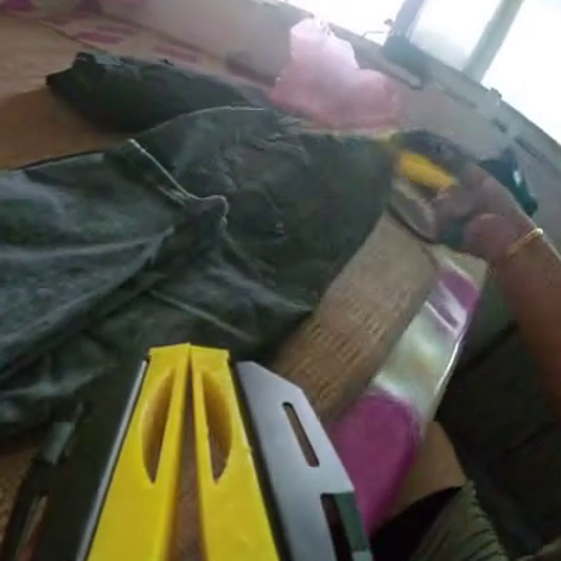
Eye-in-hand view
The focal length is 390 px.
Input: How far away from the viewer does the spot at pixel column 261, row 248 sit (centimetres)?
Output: roughly 46.1 cm
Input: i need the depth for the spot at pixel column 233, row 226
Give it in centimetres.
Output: roughly 46.2 cm
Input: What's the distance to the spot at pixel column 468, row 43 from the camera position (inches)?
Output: roughly 51.7 in
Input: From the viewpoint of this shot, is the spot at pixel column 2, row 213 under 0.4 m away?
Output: yep
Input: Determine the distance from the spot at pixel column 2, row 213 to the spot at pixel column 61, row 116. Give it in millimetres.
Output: roughly 408 mm
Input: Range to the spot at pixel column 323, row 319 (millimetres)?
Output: roughly 447 mm
